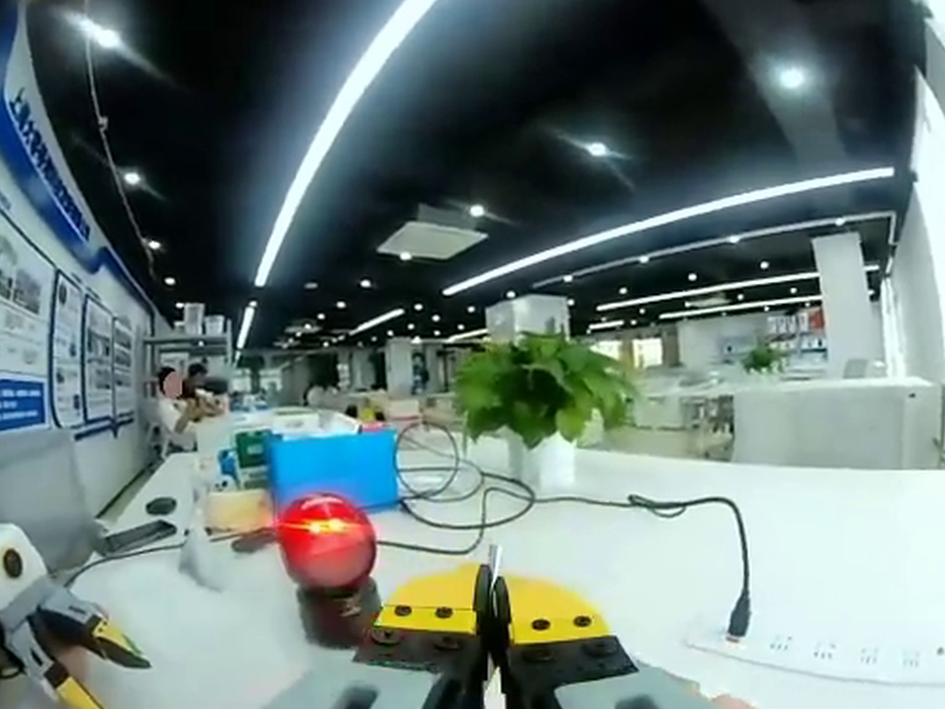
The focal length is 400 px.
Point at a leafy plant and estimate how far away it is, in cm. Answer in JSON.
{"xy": [539, 387], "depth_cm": 71.9}
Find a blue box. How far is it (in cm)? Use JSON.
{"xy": [350, 467], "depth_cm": 62.6}
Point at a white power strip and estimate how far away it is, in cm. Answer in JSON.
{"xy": [801, 653], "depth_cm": 19.6}
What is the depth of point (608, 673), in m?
0.065
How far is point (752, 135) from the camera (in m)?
2.336
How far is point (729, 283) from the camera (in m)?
4.652
